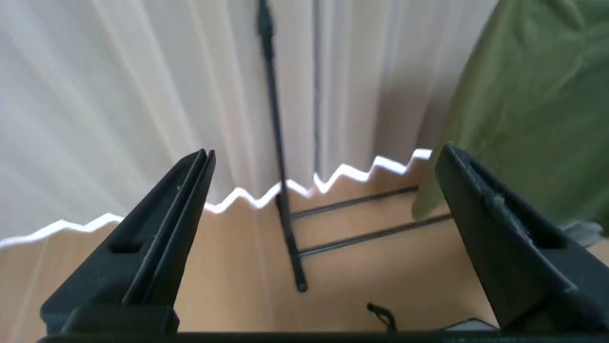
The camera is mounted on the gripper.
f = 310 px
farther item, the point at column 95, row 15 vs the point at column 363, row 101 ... The point at column 363, row 101
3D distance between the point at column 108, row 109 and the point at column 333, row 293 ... 91.2 cm
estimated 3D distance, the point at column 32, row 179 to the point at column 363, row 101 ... 111.8 cm
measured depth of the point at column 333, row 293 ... 108.0 cm
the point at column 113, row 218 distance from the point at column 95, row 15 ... 83.5 cm
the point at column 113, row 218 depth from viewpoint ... 127.3 cm
